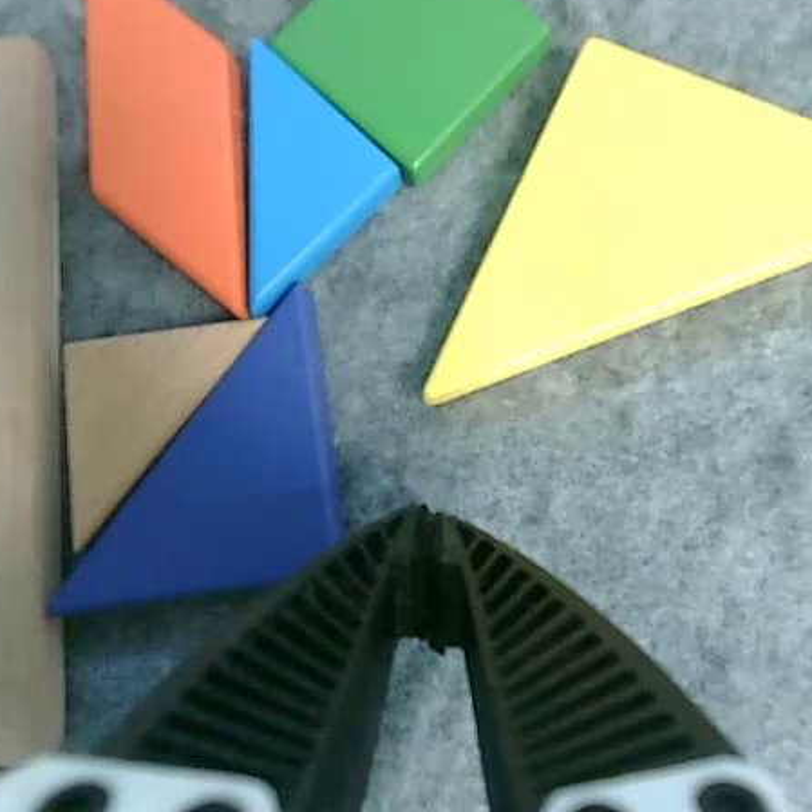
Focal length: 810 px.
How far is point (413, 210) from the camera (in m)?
0.143
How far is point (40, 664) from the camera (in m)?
0.126
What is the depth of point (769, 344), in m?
0.137
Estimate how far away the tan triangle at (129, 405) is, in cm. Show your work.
Actual size ≈ 2.2 cm
Endpoints: (65, 352), (170, 438)
Size in pixels = √((170 − 65)² + (438 − 352)²) = 136 px
Depth = focal length × actual size ÷ size in pixels = 810 × 2.2 ÷ 136 = 13.1 cm
